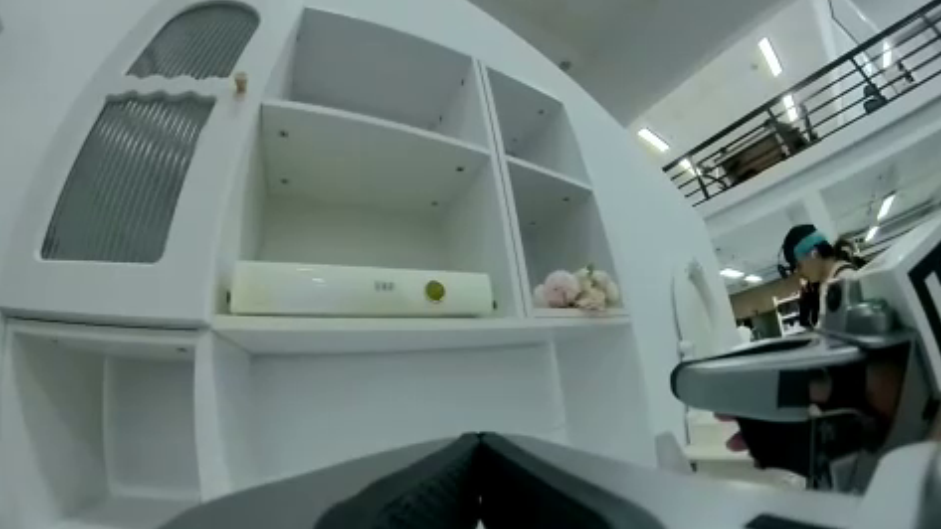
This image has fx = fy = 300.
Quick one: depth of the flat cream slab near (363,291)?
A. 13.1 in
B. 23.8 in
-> A
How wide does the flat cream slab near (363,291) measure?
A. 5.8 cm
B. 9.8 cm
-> A
